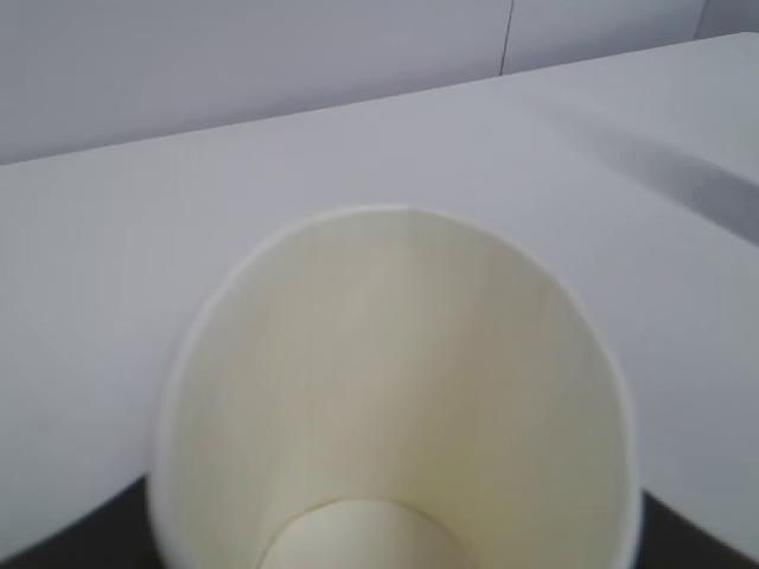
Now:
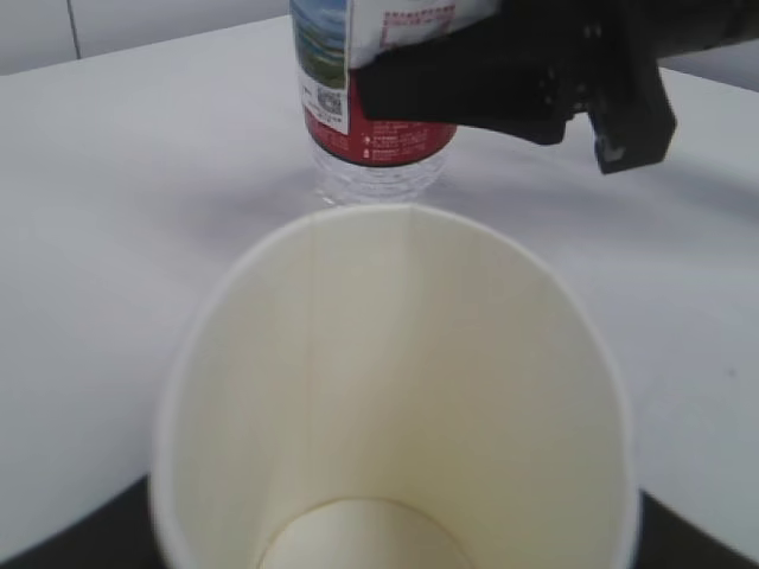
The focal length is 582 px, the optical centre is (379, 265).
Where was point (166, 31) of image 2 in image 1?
[569, 54]
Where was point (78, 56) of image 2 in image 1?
[500, 72]
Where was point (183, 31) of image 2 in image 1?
[581, 54]
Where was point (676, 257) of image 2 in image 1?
out of view
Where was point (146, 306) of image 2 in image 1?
[692, 298]
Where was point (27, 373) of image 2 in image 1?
[624, 333]
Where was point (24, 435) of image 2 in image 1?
[652, 383]
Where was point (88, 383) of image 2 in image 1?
[680, 353]
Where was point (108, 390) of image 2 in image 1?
[700, 363]
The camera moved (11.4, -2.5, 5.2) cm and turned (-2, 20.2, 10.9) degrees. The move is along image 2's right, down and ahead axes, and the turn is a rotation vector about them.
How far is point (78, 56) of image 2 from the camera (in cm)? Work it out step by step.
Match in image 1: (500, 72)
Lens distortion: small
With the camera's turn undone = (500, 72) rotated by (2, -20.2, -10.9) degrees = (253, 49)
Parallax in x = 253 − 78 = 175 px
Pixels from centre = 253 − 379 = -126 px
Depth = (focal length × move right − pixels from centre × move ahead) ÷ parallax = (582 × 11.4 − (-126) × 5.2) ÷ 175 = (6634.8 − (-655.2)) ÷ 175 = 7290 ÷ 175 = 41.7 cm
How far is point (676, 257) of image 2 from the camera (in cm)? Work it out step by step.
Match in image 1: out of view, so can't triangulate
Estimated depth ≈ 26.9 cm
